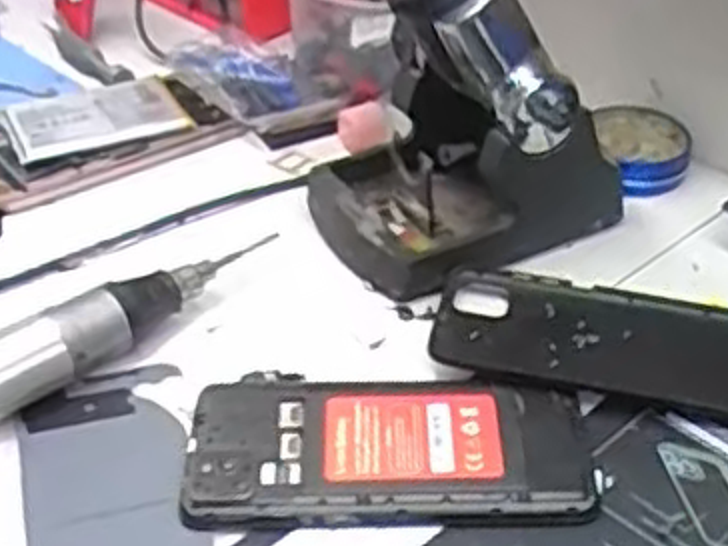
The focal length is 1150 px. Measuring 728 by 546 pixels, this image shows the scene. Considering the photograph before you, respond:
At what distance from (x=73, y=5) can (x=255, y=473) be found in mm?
433

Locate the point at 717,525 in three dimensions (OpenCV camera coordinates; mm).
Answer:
(133, 95, 426)

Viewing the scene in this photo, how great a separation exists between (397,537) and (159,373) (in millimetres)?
139

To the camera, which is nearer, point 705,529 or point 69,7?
point 705,529

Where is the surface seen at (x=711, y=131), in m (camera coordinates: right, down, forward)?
(0.190, -0.078, 0.623)

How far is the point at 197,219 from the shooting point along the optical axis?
59.4cm

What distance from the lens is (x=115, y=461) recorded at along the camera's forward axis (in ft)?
1.49

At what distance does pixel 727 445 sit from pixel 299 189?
0.868 feet

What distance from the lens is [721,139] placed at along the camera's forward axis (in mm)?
620

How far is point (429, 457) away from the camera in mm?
444

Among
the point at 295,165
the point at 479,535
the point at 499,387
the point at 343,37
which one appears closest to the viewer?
the point at 479,535

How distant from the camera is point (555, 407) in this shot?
18.41 inches

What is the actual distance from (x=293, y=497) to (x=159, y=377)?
0.10 metres

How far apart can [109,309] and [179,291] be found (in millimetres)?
39

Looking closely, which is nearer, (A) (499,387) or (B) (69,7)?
(A) (499,387)

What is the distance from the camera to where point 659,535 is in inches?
16.65

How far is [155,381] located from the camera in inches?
19.55

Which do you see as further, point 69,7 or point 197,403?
point 69,7

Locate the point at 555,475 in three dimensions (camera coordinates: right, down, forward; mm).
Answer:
(73, 77, 436)

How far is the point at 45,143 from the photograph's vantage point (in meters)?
0.64

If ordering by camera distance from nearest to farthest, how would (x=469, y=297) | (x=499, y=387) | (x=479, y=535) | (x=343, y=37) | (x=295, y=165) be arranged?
(x=479, y=535) → (x=499, y=387) → (x=469, y=297) → (x=295, y=165) → (x=343, y=37)

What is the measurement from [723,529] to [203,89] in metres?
0.40

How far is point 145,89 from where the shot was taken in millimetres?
685
